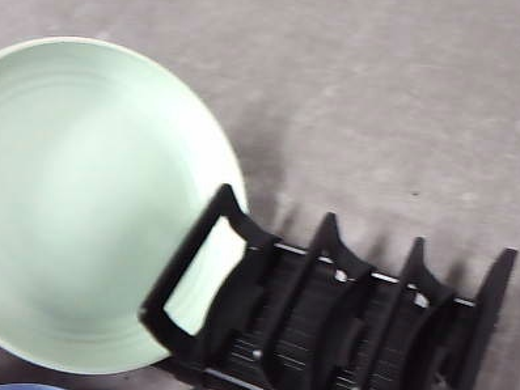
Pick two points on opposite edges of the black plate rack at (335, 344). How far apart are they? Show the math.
True size ≈ 18.4 cm
Edges: (174, 254), (478, 367)
Size in pixels = √((478 - 174)² + (367 - 254)²) = 324 px
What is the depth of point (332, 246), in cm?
36.9
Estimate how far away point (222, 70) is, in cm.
55.8
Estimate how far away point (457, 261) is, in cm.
41.6
